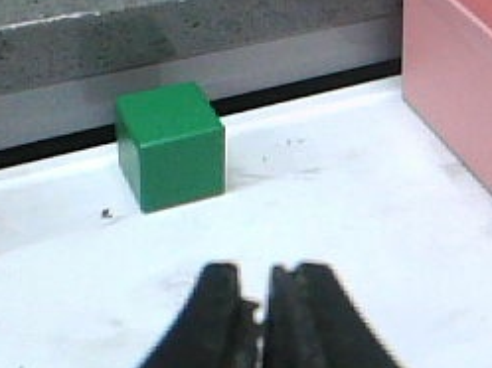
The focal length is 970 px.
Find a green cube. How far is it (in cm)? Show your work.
Position in the image: (170, 135)
Edges: (159, 87), (183, 201)
Size in the image = sqrt((183 - 159)^2 + (201 - 87)^2) = 116 px
Physical size: about 6.5 cm
Depth = focal length * physical size / size in the image = 970 * 6.5 / 116 = 54.4 cm
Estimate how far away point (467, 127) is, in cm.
55.1
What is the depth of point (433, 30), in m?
0.556
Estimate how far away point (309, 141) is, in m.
0.587
